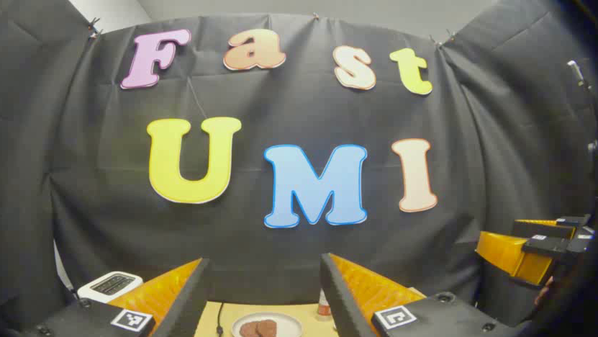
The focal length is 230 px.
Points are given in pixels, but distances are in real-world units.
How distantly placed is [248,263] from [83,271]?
0.796 metres

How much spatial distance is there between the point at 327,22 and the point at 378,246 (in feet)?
3.882

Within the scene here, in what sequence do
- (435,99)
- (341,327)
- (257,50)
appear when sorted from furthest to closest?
(435,99) → (257,50) → (341,327)

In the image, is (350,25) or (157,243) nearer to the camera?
(157,243)

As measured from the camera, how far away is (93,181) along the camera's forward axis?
63.8cm

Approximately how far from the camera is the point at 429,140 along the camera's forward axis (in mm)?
908

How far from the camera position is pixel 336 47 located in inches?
35.57

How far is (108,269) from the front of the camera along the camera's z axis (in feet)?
2.071

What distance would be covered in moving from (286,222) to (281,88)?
55.7 centimetres

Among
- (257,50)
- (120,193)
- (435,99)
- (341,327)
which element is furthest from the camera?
(435,99)

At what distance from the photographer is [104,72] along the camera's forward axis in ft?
2.173

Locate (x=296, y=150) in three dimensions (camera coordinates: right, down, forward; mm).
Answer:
(-9, -72, 793)

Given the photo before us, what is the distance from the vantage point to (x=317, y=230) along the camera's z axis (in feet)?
2.632

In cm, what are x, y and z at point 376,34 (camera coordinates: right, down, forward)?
(45.1, -79.0, 98.3)

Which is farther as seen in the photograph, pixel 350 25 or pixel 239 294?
pixel 350 25

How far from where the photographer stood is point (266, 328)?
0.549 m

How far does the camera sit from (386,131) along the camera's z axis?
2.868 ft

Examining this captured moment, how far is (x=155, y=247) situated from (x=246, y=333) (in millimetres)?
485

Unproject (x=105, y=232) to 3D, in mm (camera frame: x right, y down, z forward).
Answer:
(-752, 311, 643)

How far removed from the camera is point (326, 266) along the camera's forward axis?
0.138 m

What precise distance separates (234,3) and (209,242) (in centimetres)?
251.0

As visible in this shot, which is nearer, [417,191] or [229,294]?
[229,294]

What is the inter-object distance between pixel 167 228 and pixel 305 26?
116.5 centimetres
